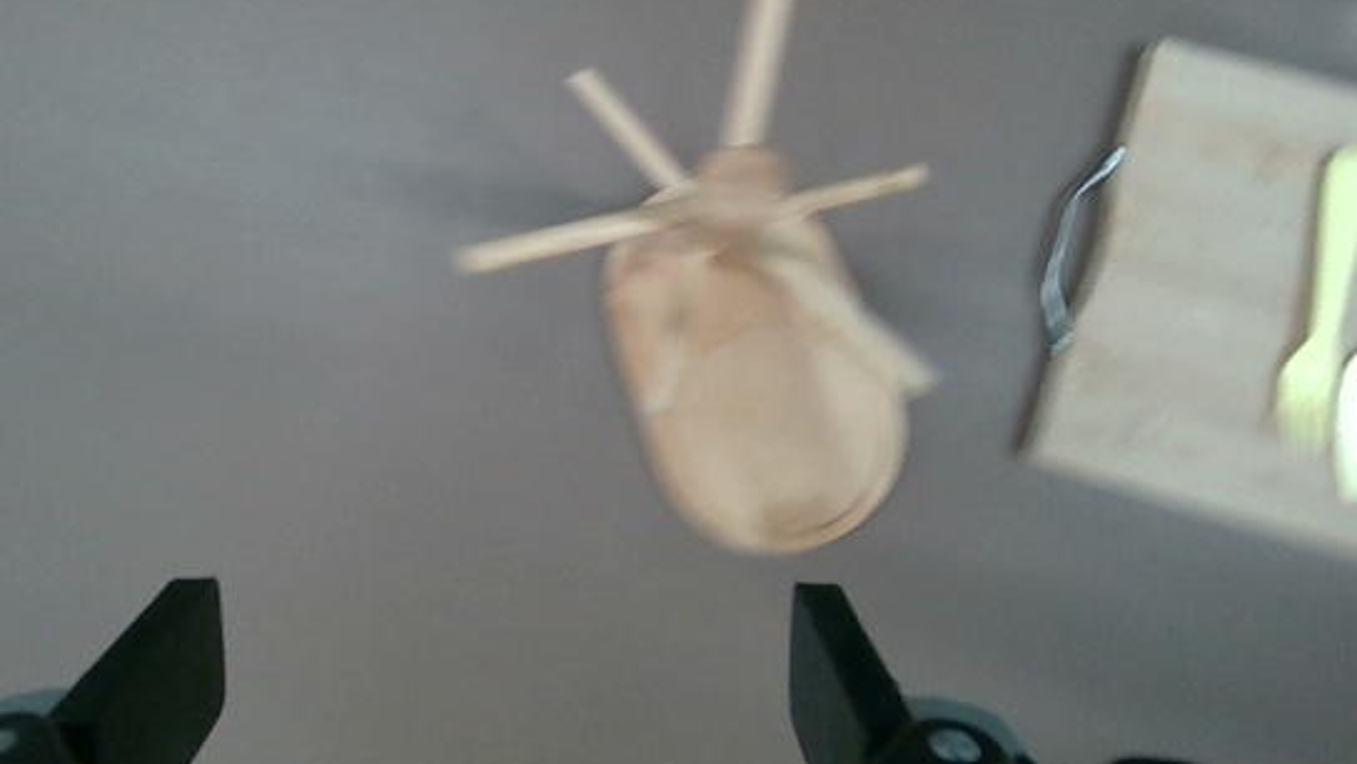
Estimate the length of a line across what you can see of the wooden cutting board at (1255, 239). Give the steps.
Actual size ~ 24.4 cm
Edges: (1188, 509), (1297, 73)
Apparent size = sqrt((1297 - 1188)**2 + (509 - 73)**2) = 449 px
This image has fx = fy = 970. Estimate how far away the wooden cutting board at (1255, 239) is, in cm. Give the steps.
Distance = focal length * actual size / apparent size = 970 * 24.4 / 449 = 52.7 cm
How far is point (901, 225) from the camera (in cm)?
55.3
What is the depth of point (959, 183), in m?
0.550
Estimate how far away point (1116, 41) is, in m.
0.544
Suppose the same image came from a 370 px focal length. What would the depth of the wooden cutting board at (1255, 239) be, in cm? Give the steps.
Distance = focal length * actual size / apparent size = 370 * 24.4 / 449 = 20.1 cm
